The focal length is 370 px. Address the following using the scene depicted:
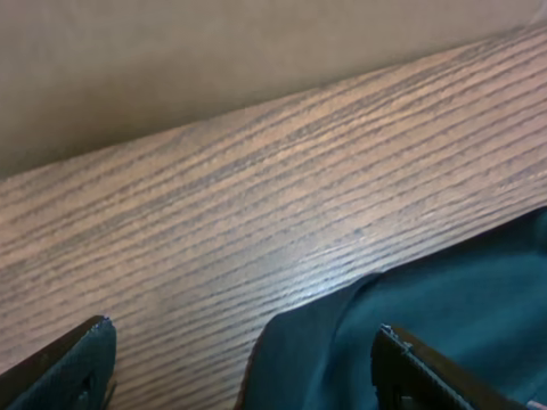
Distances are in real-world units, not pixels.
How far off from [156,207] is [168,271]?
1.16 inches

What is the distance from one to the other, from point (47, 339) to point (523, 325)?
0.166 metres

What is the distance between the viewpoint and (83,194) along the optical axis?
15.7cm

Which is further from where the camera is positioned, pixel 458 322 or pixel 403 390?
pixel 458 322

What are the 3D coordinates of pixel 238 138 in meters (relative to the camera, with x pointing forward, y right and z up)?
(0.175, -0.017, 0.032)

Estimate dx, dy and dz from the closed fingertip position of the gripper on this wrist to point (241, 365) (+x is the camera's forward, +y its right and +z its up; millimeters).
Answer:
(34, -3, -22)

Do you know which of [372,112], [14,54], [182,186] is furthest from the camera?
[372,112]

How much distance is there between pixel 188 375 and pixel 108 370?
0.060m

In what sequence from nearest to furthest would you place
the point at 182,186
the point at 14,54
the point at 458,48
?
the point at 14,54
the point at 182,186
the point at 458,48

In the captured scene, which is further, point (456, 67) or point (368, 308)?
point (456, 67)

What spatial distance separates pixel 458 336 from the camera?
126mm

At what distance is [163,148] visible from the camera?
171mm

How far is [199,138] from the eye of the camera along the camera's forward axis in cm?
17.4

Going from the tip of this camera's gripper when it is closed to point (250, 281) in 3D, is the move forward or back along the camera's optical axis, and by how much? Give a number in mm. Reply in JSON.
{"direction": "forward", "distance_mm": 48}

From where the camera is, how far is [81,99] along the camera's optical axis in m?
0.149

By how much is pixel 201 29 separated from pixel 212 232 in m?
0.081

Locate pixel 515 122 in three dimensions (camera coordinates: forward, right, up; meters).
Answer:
(0.185, 0.115, 0.040)

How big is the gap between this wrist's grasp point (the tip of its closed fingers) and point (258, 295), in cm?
4.6

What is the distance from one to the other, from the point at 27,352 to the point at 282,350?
0.302 ft

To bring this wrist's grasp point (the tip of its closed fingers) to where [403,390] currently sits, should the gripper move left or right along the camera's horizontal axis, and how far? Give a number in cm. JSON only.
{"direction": "right", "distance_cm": 3.1}

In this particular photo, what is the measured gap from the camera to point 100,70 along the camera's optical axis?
141 mm

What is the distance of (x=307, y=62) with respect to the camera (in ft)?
0.588

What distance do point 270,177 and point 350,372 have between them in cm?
8.5

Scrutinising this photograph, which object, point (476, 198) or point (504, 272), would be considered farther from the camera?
point (476, 198)

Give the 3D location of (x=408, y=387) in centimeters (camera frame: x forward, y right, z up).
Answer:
(6.5, 2.3, -3.1)

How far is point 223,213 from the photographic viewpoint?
15.6 cm

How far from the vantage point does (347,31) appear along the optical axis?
172 mm
